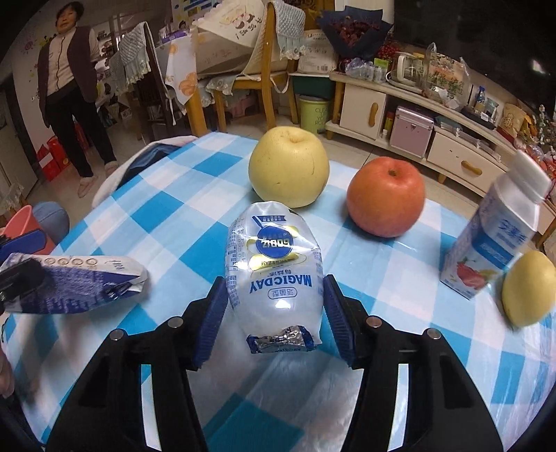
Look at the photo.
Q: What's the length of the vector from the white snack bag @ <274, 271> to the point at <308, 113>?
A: Approx. 141.4 cm.
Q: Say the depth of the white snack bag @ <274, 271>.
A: Approx. 11.1 cm.
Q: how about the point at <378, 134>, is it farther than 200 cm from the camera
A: No.
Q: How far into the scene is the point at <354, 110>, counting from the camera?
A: Approx. 102.5 cm.
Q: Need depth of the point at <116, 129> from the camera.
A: Approx. 213.7 cm.
